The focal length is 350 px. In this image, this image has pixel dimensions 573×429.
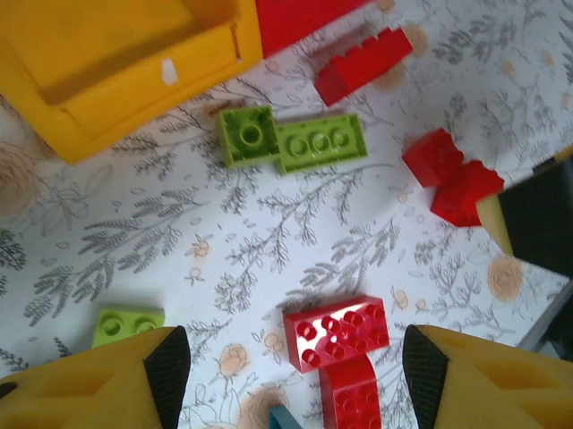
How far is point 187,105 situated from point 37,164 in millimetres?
88

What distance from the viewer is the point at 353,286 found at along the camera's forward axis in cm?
24.2

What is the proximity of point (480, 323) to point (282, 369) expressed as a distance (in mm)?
169

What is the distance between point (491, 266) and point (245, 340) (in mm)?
212

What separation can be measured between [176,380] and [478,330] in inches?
10.53

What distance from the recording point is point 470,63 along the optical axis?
0.983 feet

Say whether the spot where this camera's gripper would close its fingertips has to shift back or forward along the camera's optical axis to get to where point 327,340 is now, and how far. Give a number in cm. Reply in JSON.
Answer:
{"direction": "forward", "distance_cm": 11.9}

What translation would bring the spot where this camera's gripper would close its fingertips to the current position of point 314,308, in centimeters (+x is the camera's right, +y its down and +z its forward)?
(1.5, 2.8, 13.6)

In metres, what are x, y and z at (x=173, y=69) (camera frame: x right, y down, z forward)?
(-0.058, -0.073, 0.172)

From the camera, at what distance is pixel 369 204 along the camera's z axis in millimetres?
252

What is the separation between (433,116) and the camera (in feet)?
0.918

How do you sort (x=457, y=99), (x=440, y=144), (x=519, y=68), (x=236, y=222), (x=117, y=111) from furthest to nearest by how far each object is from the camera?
(x=519, y=68) → (x=457, y=99) → (x=440, y=144) → (x=236, y=222) → (x=117, y=111)

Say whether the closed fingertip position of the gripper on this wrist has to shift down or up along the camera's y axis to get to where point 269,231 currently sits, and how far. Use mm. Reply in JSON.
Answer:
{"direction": "up", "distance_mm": 24}

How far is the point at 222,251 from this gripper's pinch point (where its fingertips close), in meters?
0.128

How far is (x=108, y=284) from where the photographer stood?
19.1 centimetres

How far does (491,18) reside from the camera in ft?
1.029

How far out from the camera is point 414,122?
273mm

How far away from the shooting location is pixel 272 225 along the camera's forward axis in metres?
0.226

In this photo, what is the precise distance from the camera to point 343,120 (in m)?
0.241

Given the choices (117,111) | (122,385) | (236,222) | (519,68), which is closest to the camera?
(122,385)

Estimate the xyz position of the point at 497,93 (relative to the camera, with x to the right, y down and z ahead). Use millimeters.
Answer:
(185, -109, 308)

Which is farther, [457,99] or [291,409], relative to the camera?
[457,99]

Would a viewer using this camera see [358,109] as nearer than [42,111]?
No

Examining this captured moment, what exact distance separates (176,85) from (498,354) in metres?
0.175

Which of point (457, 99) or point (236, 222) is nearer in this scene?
point (236, 222)

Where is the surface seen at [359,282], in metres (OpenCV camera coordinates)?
(0.049, 0.047, 0.244)

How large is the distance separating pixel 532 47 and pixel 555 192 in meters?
0.256
